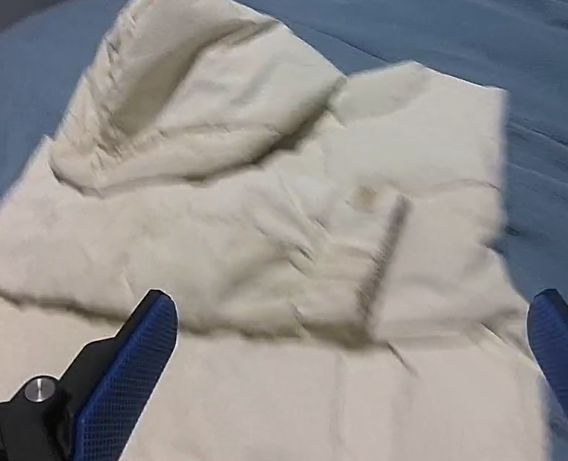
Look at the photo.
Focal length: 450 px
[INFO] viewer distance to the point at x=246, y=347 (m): 0.301
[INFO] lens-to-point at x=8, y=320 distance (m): 0.363
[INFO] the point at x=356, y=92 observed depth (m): 0.422
